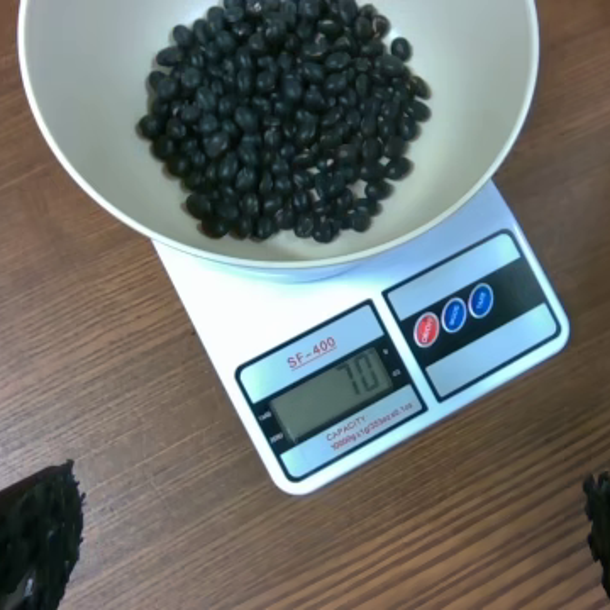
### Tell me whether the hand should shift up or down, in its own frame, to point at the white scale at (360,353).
down

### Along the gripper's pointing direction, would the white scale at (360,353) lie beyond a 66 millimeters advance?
yes

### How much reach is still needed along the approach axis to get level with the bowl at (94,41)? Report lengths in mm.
~154 millimeters

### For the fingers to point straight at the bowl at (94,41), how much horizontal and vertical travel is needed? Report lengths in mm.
95 millimeters to the left, 71 millimeters up

